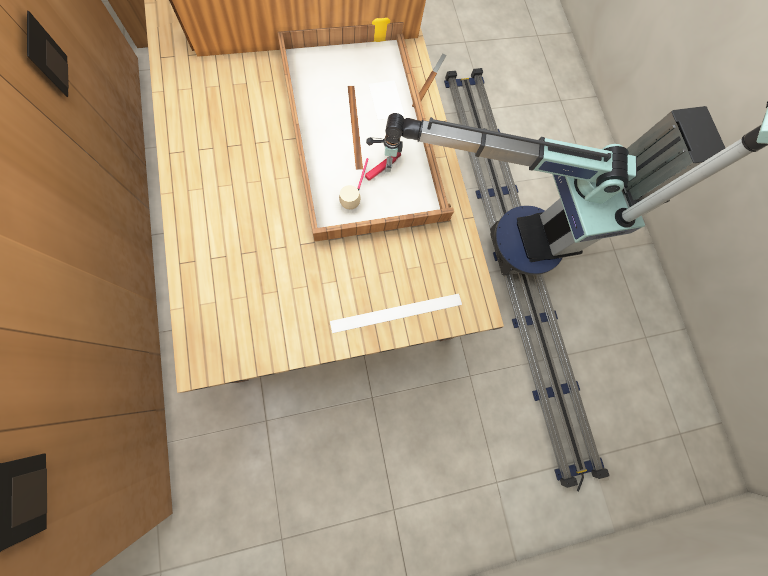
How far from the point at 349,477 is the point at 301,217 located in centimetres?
142.6

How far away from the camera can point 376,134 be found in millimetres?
1756

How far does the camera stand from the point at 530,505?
7.073ft

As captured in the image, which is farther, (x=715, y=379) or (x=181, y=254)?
(x=715, y=379)

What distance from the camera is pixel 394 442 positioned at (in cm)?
216.5

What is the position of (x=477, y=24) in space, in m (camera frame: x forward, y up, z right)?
(2.964, 2.037, 0.723)

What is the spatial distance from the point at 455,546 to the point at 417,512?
10.47 inches

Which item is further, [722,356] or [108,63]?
[722,356]

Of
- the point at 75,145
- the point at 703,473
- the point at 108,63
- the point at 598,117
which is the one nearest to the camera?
the point at 75,145

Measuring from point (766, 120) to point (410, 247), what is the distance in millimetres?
1118

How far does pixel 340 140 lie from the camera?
173.0cm

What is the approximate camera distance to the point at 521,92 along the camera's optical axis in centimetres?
284.7

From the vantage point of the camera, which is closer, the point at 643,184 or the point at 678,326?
the point at 643,184

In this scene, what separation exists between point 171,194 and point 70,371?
2.530 ft

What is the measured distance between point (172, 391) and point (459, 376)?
162.8 cm

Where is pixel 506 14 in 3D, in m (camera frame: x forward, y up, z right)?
(3.017, 2.152, 0.964)

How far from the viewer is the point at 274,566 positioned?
1.963 metres

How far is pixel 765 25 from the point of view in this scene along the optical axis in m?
1.819

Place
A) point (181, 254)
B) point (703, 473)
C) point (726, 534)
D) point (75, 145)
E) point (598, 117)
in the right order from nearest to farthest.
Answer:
point (181, 254), point (75, 145), point (726, 534), point (703, 473), point (598, 117)

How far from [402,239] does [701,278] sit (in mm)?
1996

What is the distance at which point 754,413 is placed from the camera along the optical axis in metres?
2.181

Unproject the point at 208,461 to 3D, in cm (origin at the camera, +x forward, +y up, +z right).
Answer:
(205.0, -92.7, -93.8)

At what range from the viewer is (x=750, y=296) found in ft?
6.868
